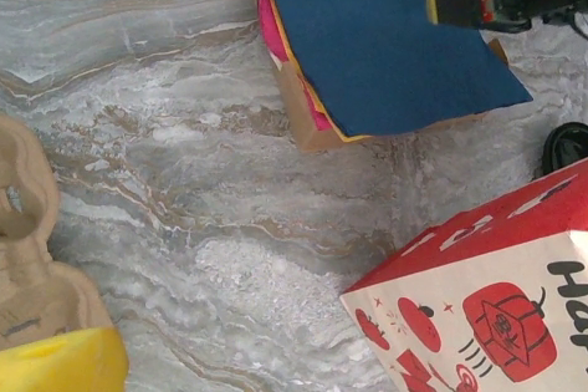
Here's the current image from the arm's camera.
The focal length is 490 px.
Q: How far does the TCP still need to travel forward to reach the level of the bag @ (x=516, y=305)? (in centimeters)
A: about 9.4cm
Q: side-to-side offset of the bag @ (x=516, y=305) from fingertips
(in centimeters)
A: right 6.4cm
